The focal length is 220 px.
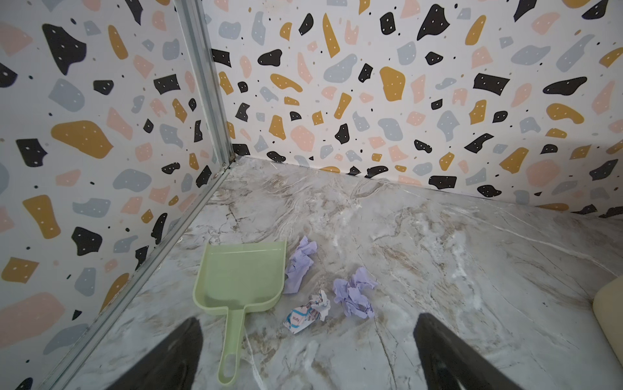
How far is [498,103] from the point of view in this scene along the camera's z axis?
0.390 metres

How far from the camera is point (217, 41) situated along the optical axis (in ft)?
1.369

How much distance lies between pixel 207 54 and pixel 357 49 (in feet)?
0.929

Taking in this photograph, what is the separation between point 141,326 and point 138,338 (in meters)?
0.013

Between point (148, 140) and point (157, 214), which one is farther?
point (157, 214)

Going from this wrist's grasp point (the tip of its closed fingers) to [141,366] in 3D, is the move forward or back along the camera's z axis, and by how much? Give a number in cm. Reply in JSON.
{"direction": "back", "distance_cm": 2.6}

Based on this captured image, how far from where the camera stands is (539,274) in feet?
1.141

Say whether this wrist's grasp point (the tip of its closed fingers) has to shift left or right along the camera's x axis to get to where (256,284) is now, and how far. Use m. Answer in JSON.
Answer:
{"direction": "left", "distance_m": 0.074}

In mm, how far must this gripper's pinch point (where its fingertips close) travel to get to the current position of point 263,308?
213

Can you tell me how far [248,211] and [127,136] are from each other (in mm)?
213

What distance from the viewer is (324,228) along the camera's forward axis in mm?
398

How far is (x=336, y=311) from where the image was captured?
0.300m

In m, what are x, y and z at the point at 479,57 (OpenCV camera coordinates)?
(0.280, -0.225, 0.356)

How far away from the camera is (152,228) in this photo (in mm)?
399

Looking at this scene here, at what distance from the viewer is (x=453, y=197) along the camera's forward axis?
1.539ft

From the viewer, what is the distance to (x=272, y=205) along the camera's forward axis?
0.433 meters

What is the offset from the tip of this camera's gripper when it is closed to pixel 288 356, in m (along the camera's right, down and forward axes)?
(-0.022, 0.117, 0.167)

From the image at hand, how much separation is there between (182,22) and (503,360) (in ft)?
2.189

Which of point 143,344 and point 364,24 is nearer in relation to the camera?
point 143,344

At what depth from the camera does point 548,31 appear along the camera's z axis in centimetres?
32.2

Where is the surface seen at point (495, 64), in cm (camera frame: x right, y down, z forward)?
(30.8, -21.6, 35.8)

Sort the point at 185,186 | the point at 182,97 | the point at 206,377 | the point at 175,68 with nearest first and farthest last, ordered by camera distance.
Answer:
the point at 206,377 < the point at 175,68 < the point at 182,97 < the point at 185,186

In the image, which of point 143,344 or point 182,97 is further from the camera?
point 182,97

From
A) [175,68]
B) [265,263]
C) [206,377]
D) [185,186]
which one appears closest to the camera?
[206,377]

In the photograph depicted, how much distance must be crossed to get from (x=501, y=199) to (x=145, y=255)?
74.8 cm

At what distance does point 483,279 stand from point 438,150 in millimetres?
248

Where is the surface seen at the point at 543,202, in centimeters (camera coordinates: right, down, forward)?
(52.1, -0.6, 48.3)
